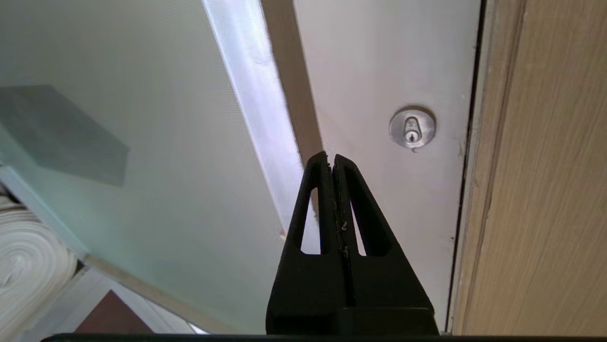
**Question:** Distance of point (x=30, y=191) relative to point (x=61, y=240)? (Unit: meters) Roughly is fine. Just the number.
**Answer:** 0.14

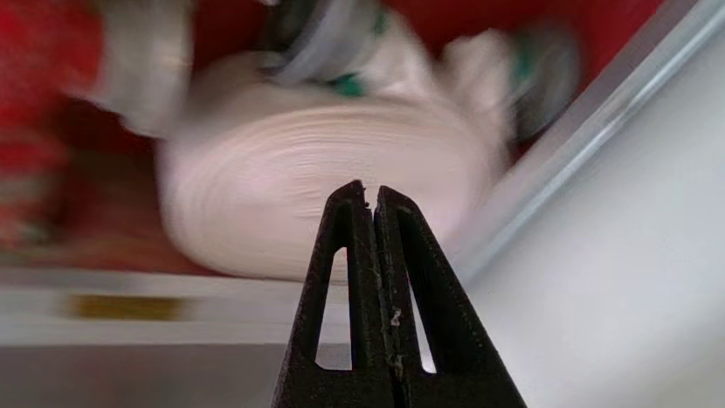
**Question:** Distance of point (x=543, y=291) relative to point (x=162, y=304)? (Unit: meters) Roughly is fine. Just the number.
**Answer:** 0.33

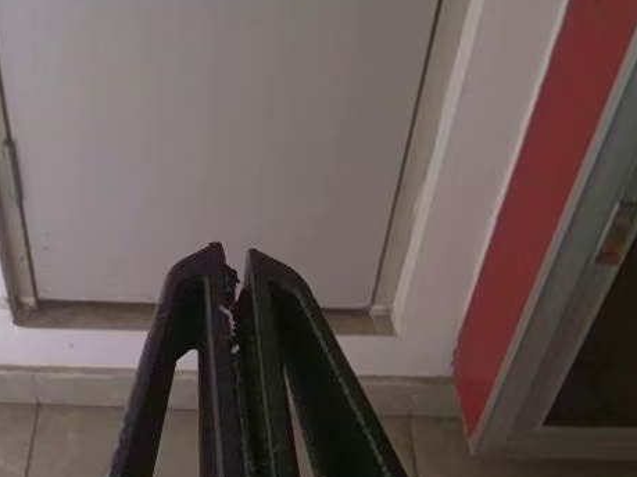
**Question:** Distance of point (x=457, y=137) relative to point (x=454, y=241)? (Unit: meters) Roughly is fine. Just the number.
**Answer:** 0.17

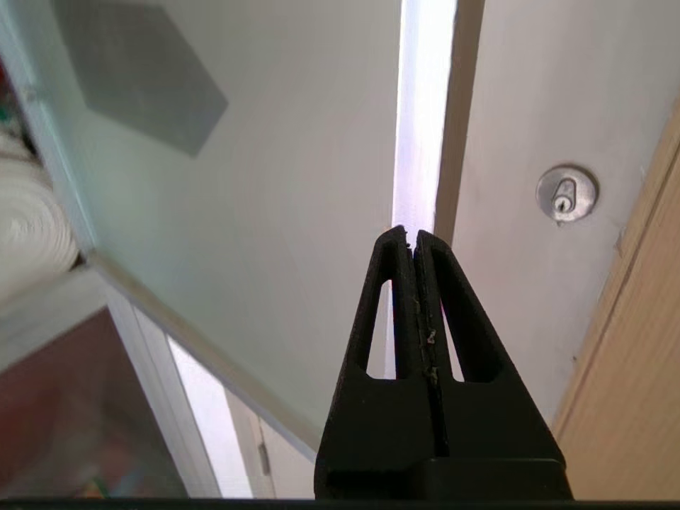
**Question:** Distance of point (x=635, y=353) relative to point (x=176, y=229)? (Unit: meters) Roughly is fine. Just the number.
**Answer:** 0.42

